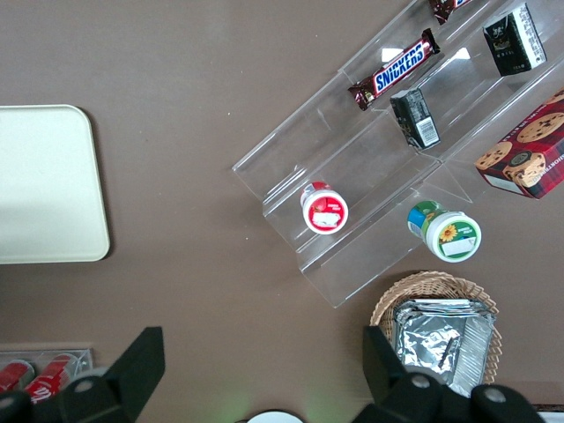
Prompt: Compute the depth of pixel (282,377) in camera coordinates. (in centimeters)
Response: Approx. 68.2 cm

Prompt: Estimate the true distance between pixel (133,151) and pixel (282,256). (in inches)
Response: Approx. 11.9 in

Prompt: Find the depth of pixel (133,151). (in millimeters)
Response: Approx. 566 mm

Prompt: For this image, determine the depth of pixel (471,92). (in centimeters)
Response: Approx. 55.0 cm

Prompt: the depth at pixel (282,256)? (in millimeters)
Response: Approx. 620 mm

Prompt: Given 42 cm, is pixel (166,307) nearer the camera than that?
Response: No

